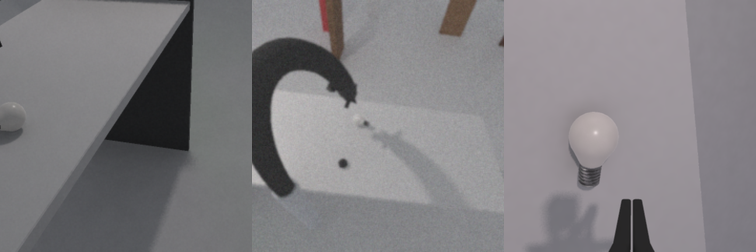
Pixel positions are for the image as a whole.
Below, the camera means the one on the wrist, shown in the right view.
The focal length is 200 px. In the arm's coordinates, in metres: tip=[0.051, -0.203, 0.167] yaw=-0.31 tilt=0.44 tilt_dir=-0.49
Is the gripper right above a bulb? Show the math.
Bulb: pixel (592, 145)
Where the gripper would land: (585, 134)
Offset right in the picture ≈ 0.004 m
Offset up in the picture ≈ -0.010 m
Picture right, in the arm's axes = (cos(yaw), sin(yaw)) = (cos(-0.31), sin(-0.31)) = (0.952, -0.305)
Picture up, in the arm's axes = (-sin(yaw), cos(yaw)) = (0.305, 0.952)
Move = offset right × picture right + offset up × picture up = 0.004 × (0.952, -0.305) + (-0.010) × (0.305, 0.952) = (0.001, -0.011) m
Target = tip + move = (0.051, -0.203) + (0.001, -0.011) = (0.052, -0.214) m
Distance to move = √(0.001² + (-0.011)²) = 0.011 m
Lined up (within 0.02 m)? 0.011 < 0.02, so yes
